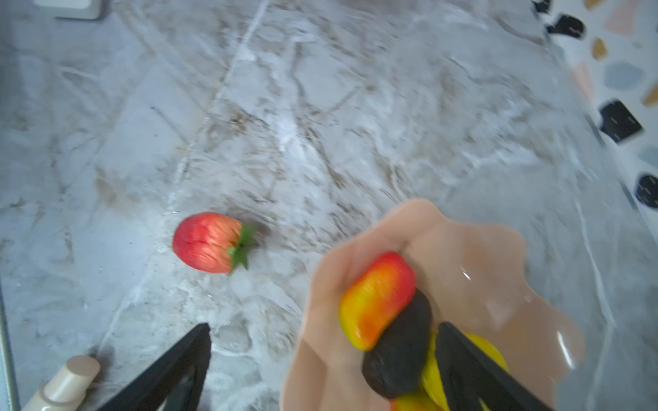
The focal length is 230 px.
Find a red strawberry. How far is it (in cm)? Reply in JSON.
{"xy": [211, 244], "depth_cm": 19.3}
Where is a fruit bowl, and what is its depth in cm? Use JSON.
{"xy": [467, 260], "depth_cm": 23.0}
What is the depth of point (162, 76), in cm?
26.0
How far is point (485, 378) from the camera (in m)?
0.066
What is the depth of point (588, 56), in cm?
33.6
